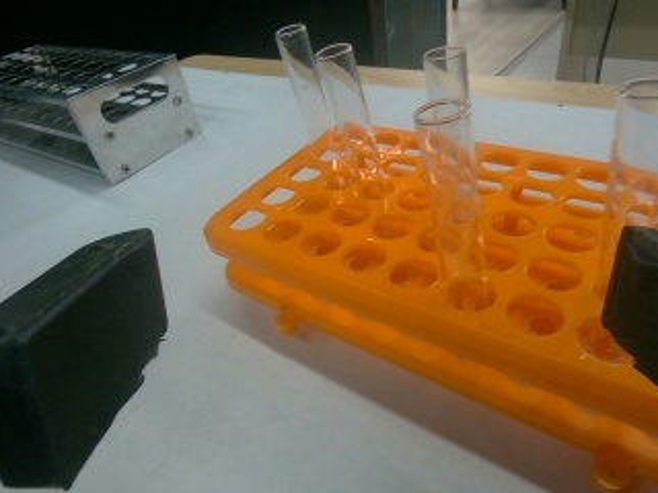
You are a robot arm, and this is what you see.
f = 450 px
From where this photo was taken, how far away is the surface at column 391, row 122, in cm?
39 cm
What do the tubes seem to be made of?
Clear glass
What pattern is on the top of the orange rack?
Rows of round holes
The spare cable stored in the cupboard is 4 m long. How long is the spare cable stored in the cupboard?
The spare cable is 4 m long.
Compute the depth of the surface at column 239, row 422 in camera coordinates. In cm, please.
19 cm
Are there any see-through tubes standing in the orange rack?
Yes, several see-through tubes are standing in it.
